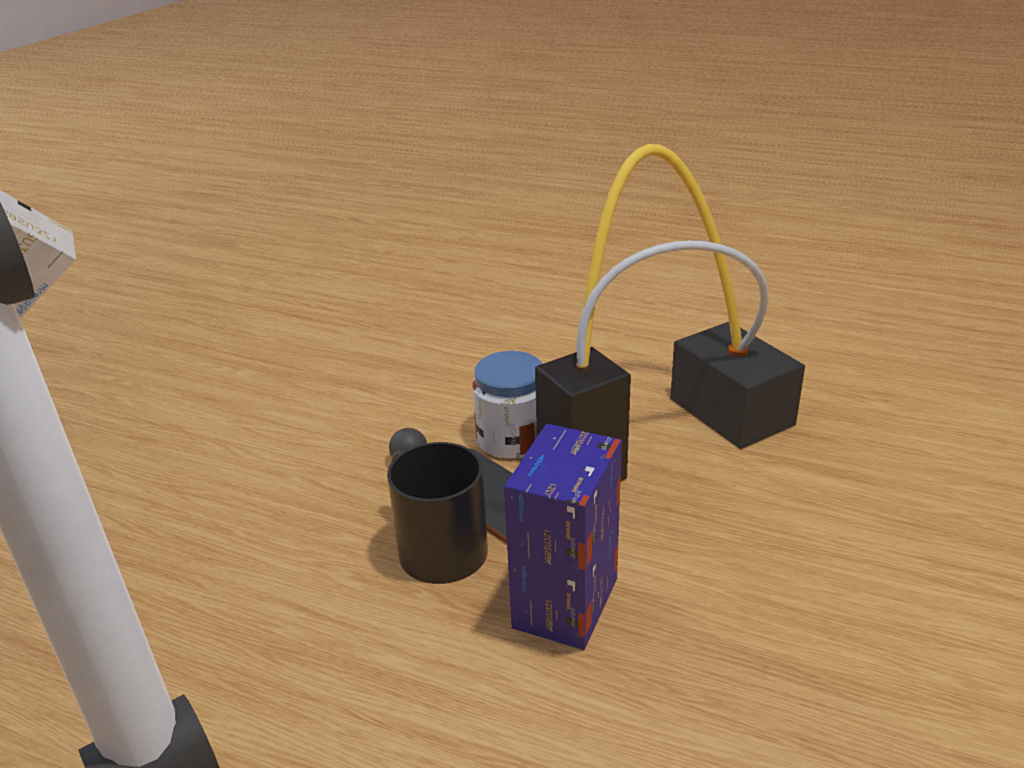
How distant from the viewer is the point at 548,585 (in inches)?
30.09

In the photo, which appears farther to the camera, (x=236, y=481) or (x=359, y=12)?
(x=359, y=12)

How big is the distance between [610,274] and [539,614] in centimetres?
32.6

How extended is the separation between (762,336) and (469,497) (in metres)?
0.572

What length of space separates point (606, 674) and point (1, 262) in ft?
1.827

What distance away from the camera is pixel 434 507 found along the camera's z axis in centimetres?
81.2

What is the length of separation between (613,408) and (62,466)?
1.862 ft

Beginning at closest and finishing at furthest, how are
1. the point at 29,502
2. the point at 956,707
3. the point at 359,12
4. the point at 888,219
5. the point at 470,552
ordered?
the point at 29,502 → the point at 956,707 → the point at 470,552 → the point at 888,219 → the point at 359,12

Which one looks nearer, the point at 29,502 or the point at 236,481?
the point at 29,502

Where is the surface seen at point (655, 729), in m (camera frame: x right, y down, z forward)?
(0.113, 0.271, 0.721)

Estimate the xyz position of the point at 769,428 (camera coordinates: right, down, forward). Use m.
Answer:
(0.288, 0.050, 1.027)

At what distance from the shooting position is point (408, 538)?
84.3 centimetres

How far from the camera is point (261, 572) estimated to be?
2.903 feet

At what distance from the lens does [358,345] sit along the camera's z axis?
4.091 feet

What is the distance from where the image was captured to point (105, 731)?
0.494 m

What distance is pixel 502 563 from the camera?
0.883 m

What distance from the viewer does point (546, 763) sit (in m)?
0.699
